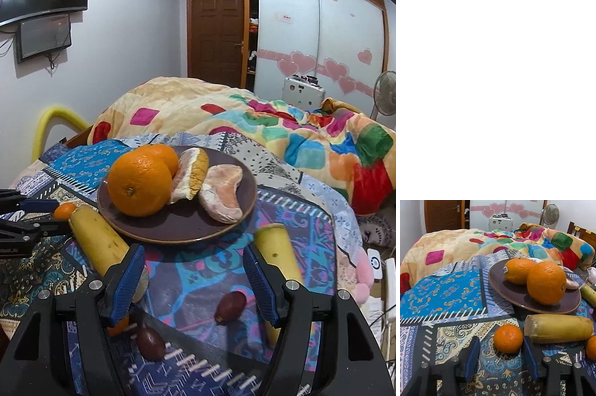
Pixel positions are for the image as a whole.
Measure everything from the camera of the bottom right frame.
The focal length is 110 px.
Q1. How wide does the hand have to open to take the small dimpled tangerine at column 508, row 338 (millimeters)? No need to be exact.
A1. 32

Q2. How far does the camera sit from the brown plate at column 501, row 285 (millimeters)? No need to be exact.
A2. 185

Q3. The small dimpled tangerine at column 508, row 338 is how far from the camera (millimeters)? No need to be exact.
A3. 108

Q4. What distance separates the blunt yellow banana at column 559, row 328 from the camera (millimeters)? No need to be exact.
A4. 110

